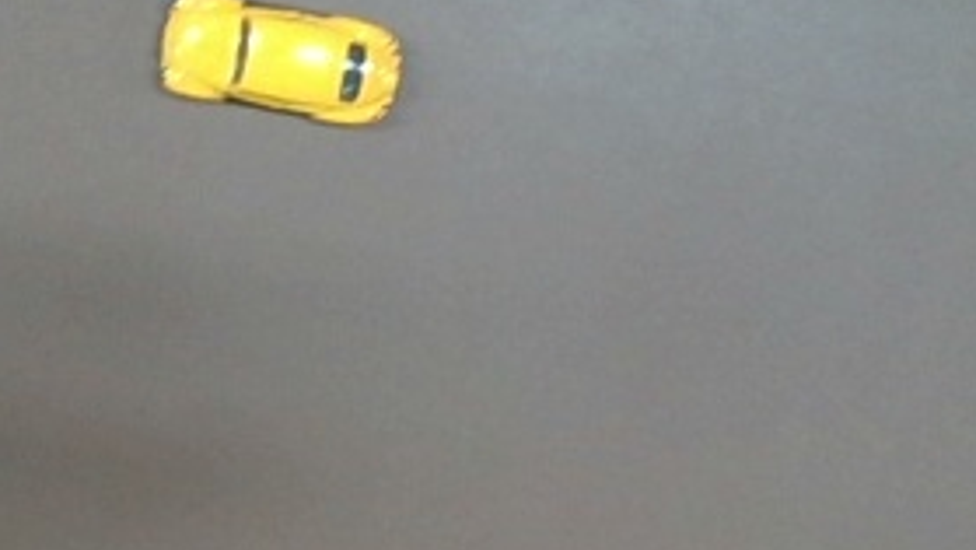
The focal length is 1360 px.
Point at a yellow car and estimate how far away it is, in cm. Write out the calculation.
Location: (330, 68)
Endpoints: (162, 35), (396, 82)
Size in pixels = √((396 - 162)² + (82 - 35)²) = 239 px
Real size ≈ 10.3 cm
Depth = focal length · real size / size in pixels = 1360 · 10.3 / 239 = 58.6 cm
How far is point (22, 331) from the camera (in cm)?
64.8
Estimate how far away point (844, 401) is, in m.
0.644
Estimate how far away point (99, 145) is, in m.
0.631
